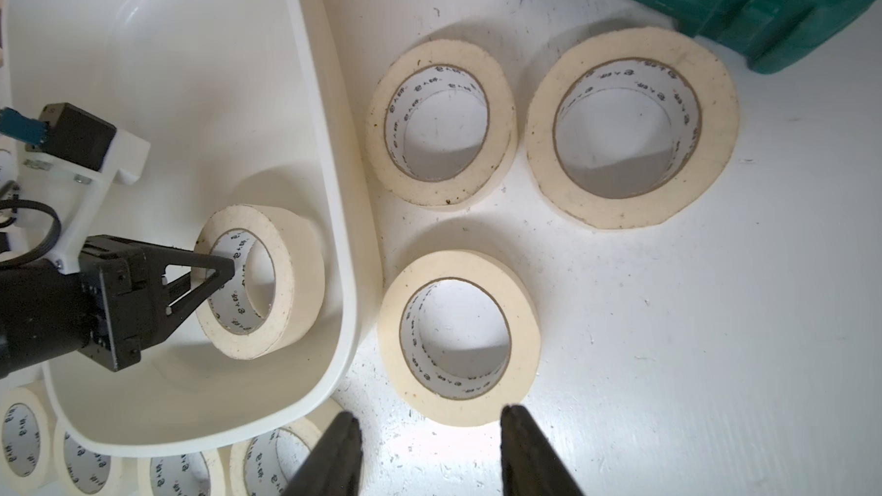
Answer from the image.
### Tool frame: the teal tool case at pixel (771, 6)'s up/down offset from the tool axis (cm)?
11.6 up

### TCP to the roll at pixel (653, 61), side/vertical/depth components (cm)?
13.7 to the right, 9.2 up, 16.2 forward

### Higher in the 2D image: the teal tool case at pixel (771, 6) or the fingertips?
the teal tool case at pixel (771, 6)

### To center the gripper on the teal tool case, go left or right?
right

